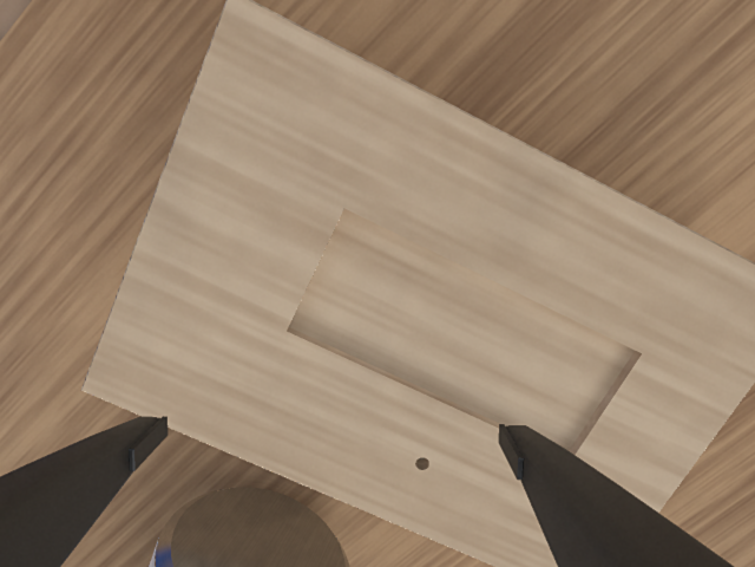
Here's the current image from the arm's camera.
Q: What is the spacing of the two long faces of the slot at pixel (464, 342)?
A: 3.8 cm
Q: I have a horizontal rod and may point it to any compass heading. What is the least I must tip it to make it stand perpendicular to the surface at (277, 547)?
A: 0°
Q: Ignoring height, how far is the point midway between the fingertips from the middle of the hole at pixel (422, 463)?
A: 3.3 cm
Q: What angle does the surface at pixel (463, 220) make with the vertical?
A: 90°
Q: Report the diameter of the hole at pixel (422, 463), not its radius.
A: 0.4 cm
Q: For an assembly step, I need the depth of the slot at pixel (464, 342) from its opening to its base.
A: 0.4 cm
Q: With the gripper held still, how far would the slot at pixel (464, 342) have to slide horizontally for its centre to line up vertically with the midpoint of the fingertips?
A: 3.8 cm
